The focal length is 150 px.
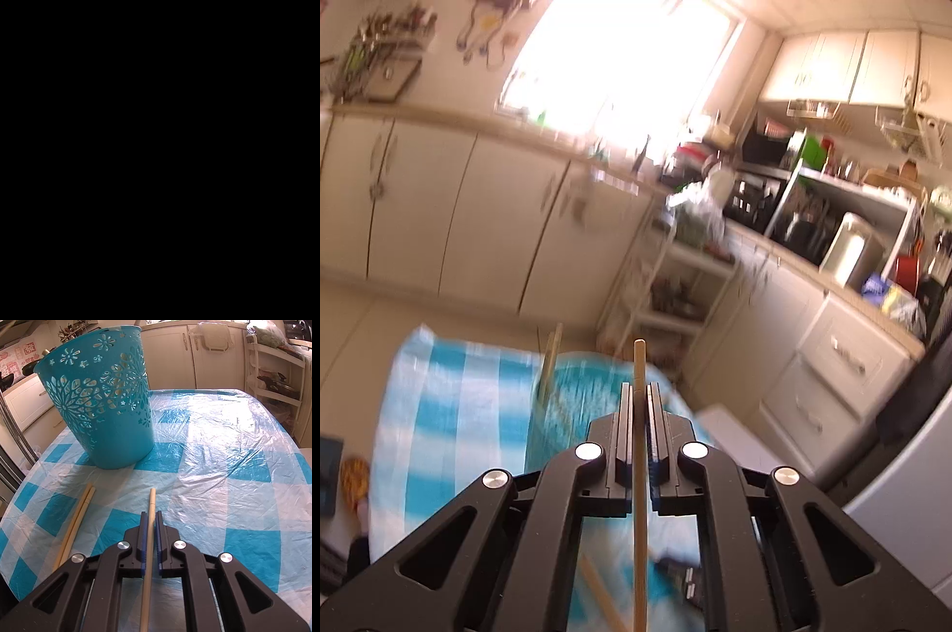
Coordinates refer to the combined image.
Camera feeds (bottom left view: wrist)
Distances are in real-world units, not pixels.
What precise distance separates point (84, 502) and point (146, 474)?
7.9 centimetres

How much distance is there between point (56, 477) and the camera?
20.2 cm

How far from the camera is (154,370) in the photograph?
2.982 feet

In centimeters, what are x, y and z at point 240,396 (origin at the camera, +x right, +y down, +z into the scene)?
(20.5, -19.3, 27.7)

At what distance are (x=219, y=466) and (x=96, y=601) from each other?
6.40 inches

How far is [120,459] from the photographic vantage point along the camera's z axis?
175 millimetres

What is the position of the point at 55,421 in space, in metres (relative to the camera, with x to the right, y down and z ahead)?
(-0.873, -0.488, 1.009)

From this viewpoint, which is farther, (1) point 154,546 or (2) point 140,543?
(1) point 154,546

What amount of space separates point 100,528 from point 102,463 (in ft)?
0.278

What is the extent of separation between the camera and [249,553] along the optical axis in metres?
0.088

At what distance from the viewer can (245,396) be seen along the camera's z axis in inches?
10.98

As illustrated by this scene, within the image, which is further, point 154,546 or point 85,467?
point 85,467

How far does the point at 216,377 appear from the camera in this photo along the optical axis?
80.9 centimetres

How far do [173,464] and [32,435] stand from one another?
1.197 m

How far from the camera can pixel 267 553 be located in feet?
0.269

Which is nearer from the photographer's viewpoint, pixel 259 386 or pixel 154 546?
pixel 154 546

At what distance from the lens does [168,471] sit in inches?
6.56
